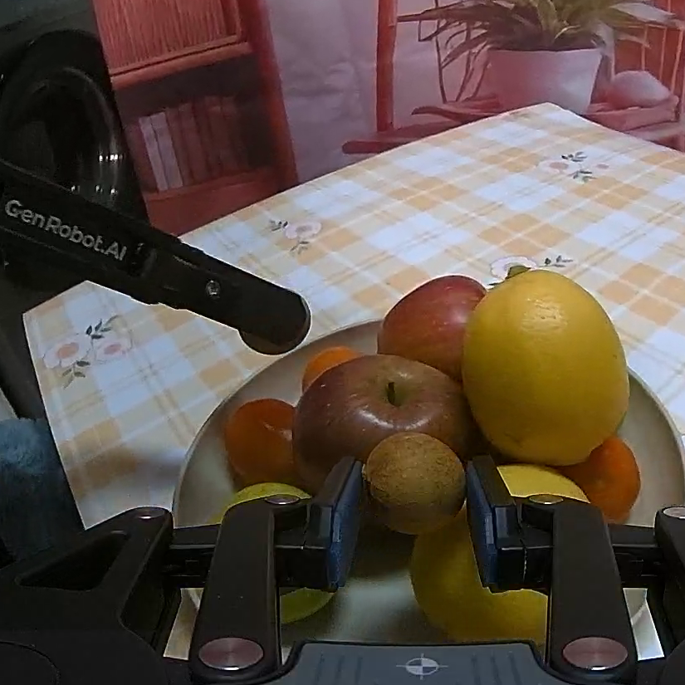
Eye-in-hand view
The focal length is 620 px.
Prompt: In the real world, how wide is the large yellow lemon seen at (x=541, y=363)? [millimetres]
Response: About 53 millimeters.

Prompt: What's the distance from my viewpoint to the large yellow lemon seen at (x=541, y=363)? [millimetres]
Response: I'd say 181 millimeters.

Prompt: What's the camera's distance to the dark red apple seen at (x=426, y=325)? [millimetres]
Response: 245 millimeters or so.

